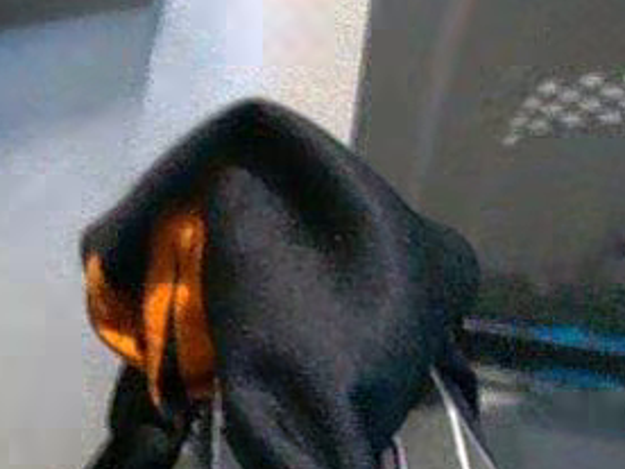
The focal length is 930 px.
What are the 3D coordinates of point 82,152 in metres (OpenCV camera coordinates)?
(-0.143, -0.051, 0.564)

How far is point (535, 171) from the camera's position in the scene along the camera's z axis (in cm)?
46.1

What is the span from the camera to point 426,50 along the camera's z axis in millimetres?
447

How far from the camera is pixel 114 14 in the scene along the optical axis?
0.580m

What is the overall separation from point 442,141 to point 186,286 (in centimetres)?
37.6

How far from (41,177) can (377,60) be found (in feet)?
0.656

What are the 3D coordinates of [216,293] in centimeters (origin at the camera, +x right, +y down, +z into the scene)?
(-1.0, 0.6, 9.2)

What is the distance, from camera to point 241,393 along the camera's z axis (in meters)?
0.083

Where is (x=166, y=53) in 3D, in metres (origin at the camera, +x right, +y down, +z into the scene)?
(-0.100, -0.123, 0.624)

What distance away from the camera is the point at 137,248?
0.105 m

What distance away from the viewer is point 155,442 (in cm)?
9.3

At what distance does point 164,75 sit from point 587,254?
0.306 metres

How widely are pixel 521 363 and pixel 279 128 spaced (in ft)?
1.315

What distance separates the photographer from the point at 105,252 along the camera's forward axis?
10.6cm

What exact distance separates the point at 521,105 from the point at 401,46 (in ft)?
0.205

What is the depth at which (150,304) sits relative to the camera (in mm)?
100

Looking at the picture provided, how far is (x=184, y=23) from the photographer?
2.018 feet

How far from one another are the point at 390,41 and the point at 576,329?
170 mm
